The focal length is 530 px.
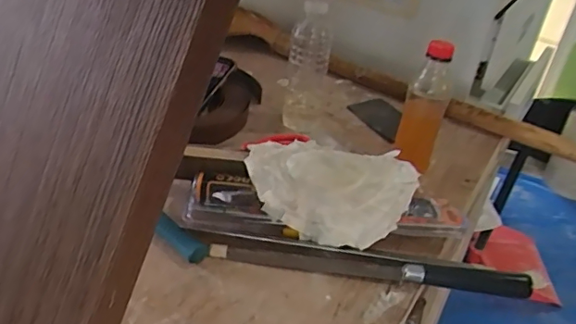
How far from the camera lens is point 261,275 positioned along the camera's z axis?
53.5 cm

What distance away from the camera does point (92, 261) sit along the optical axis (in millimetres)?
233

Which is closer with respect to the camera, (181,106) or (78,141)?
(181,106)

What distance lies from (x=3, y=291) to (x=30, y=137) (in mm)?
75

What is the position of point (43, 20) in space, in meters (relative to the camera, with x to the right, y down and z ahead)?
(-0.118, -0.068, 0.257)

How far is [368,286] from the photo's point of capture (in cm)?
53.7

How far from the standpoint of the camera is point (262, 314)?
497 millimetres

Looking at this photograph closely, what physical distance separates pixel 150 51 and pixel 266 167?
35.7cm

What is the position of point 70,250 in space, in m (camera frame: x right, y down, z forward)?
(-0.097, 0.040, 0.238)

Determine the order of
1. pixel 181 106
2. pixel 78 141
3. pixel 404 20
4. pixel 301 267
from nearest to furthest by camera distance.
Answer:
pixel 181 106, pixel 78 141, pixel 301 267, pixel 404 20

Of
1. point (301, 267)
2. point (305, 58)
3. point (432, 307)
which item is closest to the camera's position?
point (301, 267)

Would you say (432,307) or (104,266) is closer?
(104,266)

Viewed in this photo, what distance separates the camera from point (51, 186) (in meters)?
0.245

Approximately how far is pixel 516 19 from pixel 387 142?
1.465ft

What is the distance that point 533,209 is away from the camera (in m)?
1.911

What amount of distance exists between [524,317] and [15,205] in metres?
1.506

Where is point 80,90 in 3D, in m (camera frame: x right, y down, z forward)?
(-0.095, -0.033, 0.243)

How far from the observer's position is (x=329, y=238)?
562 mm

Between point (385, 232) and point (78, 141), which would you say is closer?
point (78, 141)

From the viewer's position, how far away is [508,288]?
21.19 inches

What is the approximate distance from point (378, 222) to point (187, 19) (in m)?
0.388

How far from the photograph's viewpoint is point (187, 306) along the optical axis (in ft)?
1.621

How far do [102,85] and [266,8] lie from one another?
0.912 m
